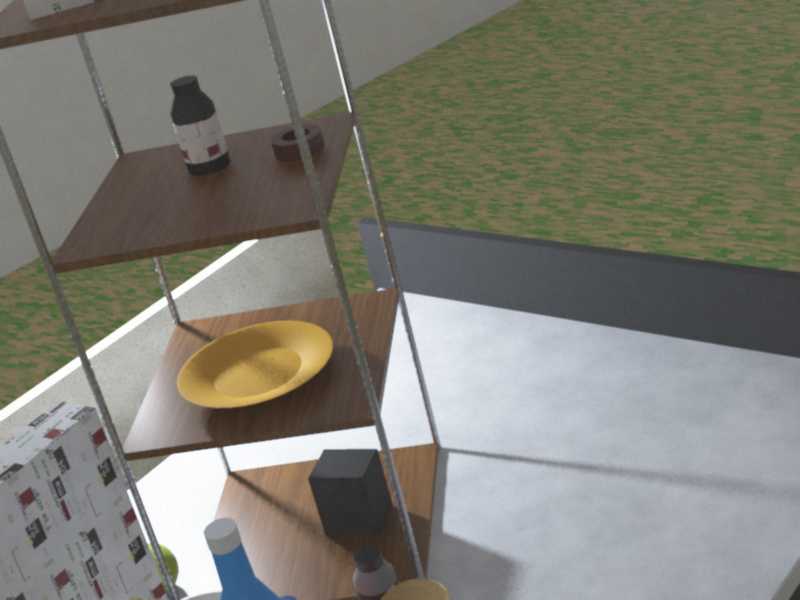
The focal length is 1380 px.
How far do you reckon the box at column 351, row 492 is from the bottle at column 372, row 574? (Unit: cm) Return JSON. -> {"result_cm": 16}
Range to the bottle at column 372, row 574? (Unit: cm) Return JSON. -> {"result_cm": 147}
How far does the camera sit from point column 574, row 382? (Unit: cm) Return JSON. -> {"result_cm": 185}
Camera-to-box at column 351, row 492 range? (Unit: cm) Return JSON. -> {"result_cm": 161}
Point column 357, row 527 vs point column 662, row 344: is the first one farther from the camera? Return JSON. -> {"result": false}
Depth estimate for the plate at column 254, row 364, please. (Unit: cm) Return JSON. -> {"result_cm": 157}
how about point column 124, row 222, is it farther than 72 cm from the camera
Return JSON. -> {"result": true}
